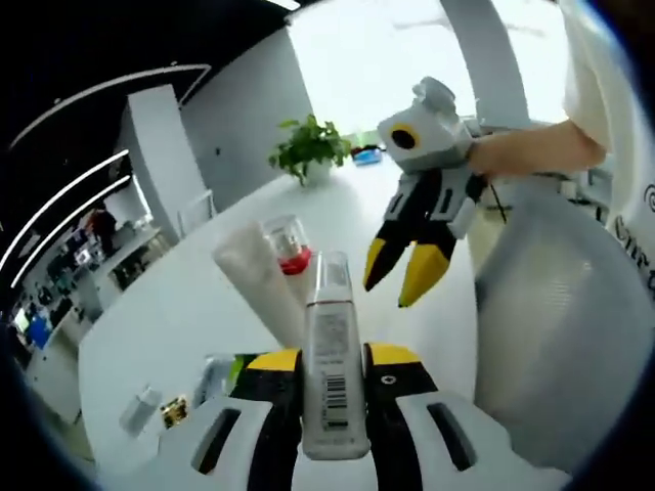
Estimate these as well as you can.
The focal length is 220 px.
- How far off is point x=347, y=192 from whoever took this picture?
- 0.78 m
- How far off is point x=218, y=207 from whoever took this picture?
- 3.46 m
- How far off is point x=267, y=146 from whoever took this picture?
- 2.60 m
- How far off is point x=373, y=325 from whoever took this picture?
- 0.27 m
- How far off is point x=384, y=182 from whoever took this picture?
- 0.77 m
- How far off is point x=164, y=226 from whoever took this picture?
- 2.28 m
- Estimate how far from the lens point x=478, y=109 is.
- 1.48 m
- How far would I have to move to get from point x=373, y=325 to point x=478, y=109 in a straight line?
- 2.35 m
